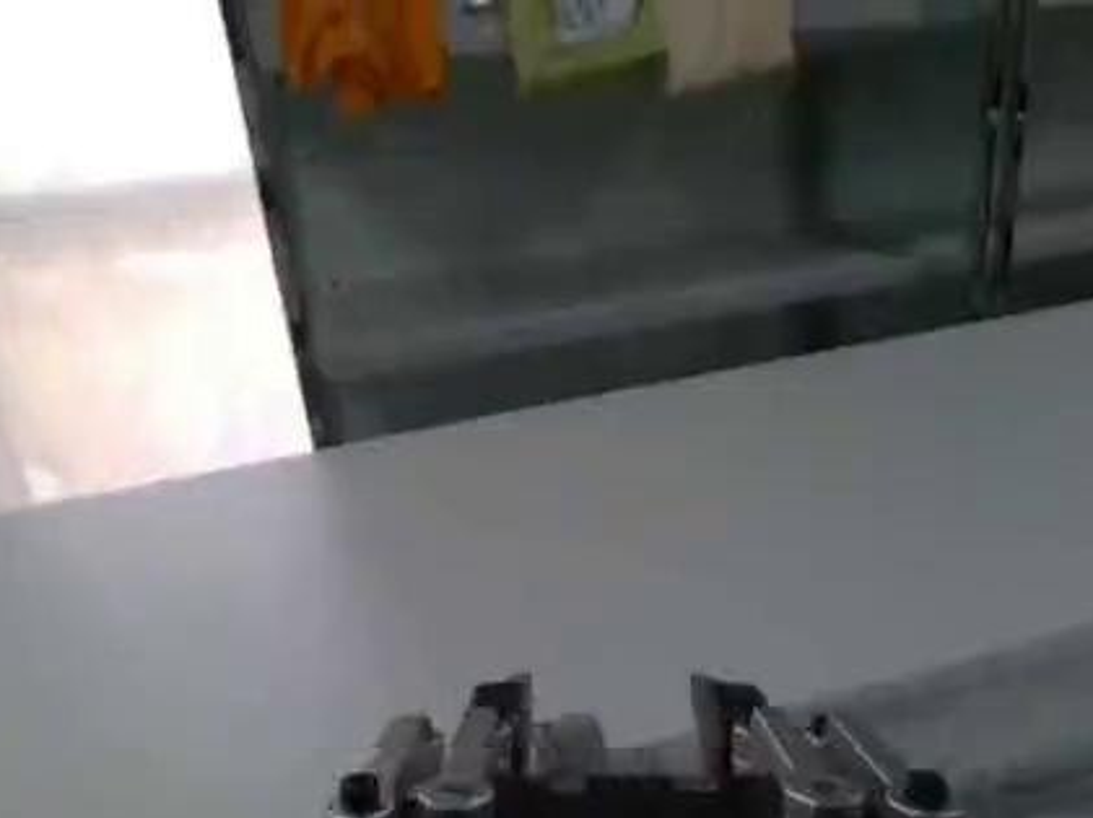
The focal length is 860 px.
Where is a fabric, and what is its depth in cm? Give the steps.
Position in the image: (362, 45)
Edge pixels: (286, 58), (445, 58)
Size in the image = 445 - 286 = 159 px
Actual size ≈ 17.8 cm
Depth = focal length × actual size / size in the image = 860 × 17.8 / 159 = 96.3 cm
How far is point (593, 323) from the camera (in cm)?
116.1
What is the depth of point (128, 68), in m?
1.408
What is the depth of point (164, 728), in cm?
31.8
